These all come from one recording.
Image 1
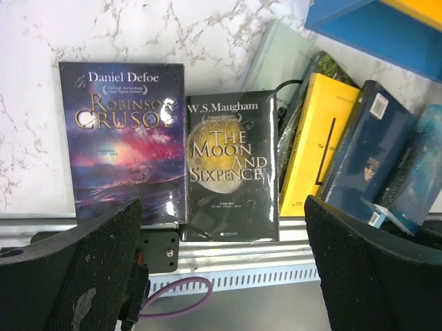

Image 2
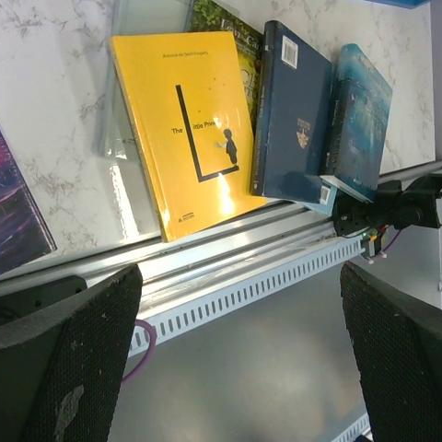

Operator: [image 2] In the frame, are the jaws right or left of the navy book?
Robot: left
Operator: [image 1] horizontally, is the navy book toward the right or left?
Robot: left
